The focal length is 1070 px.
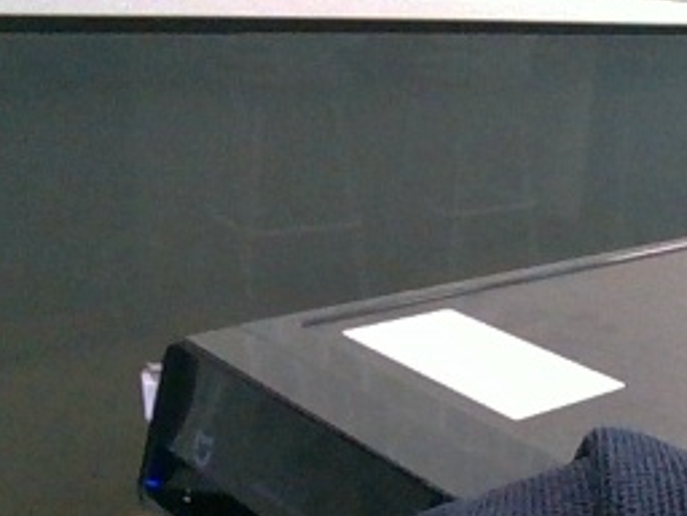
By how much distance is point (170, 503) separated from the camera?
51.7 centimetres

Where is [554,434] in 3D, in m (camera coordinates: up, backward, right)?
(-0.073, -0.434, 0.088)

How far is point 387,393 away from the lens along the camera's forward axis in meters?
0.470

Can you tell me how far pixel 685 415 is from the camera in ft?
1.511

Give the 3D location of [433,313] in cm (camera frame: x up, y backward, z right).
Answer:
(-3.1, -58.4, 5.0)

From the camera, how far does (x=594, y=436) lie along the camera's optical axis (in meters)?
0.096

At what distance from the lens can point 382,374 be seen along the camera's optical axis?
492 millimetres

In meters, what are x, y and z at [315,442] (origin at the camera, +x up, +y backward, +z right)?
(-0.076, -0.440, -0.011)

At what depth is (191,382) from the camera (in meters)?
0.511

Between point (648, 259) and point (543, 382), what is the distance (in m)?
0.258

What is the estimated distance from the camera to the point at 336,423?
1.429 feet

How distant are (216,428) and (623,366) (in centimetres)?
19.9

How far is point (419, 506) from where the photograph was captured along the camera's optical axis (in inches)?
15.27

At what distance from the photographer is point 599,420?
448mm
